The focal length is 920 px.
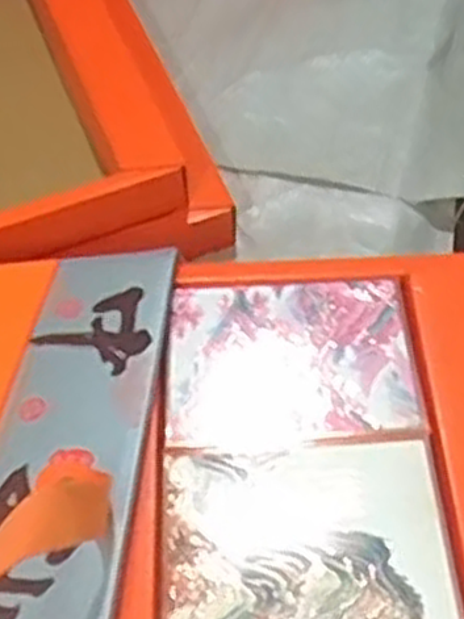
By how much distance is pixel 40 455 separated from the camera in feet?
1.445

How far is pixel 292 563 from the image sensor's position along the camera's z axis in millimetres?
416

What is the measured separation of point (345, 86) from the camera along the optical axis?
93.7 centimetres

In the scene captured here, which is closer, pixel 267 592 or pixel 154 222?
pixel 267 592

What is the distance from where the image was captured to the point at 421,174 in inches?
35.42

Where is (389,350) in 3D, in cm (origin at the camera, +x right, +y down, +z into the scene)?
(8.2, 2.1, 48.3)

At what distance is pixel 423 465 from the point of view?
44.0 cm

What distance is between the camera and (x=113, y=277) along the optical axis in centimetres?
49.9

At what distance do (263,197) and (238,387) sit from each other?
42.6 cm

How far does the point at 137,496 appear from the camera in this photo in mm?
428

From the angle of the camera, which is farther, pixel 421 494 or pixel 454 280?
pixel 454 280

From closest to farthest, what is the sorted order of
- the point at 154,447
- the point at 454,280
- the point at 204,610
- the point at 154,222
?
1. the point at 204,610
2. the point at 154,447
3. the point at 454,280
4. the point at 154,222

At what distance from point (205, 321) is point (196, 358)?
0.022m

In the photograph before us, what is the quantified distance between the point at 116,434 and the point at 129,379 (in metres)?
0.030

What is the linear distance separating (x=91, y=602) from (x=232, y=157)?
0.623 meters

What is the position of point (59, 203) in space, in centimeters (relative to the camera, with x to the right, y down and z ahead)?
(-13.8, -8.6, 74.8)

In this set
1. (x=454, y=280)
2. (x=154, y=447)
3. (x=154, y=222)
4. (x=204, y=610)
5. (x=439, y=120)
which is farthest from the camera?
(x=439, y=120)

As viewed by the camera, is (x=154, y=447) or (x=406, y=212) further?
(x=406, y=212)

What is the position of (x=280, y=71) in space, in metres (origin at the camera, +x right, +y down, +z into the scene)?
(0.050, -0.249, 0.949)

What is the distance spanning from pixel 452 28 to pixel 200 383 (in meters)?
0.677

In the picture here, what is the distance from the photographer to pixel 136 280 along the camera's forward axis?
49.5cm

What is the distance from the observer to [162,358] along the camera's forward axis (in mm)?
469

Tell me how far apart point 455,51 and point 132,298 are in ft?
2.120
